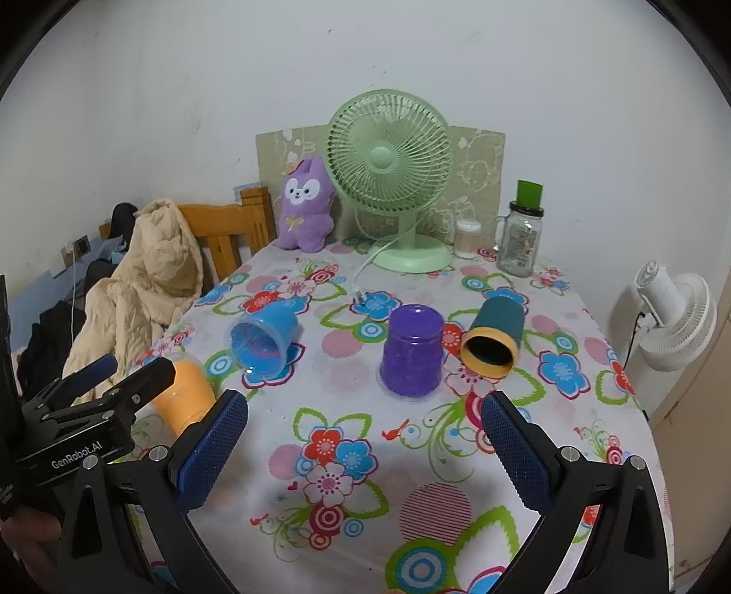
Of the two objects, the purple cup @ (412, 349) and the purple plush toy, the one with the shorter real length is the purple cup.
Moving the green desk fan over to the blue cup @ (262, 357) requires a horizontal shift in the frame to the left.
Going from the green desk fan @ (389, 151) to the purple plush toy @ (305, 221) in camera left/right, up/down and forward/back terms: 16.4 cm left, 4.1 cm down and 21.6 cm forward.
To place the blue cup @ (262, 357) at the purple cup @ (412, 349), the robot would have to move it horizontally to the right in the image.
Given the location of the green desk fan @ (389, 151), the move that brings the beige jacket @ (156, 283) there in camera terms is 62.6 cm right, 15.6 cm up and 27.0 cm back.
